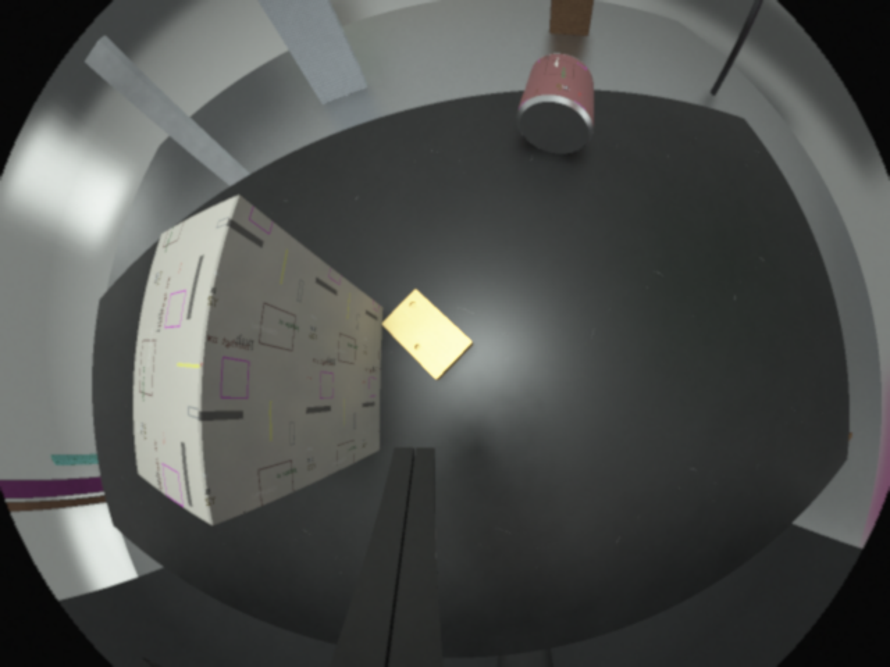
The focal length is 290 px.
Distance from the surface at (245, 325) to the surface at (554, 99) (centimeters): 27.2
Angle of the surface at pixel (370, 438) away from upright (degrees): 0
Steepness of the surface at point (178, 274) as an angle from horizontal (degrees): 0
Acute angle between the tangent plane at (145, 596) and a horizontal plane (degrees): 90
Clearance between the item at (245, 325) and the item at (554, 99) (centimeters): 21.4
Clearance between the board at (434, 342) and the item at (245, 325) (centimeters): 0.4
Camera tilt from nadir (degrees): 14
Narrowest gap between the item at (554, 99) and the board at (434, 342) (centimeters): 18.8
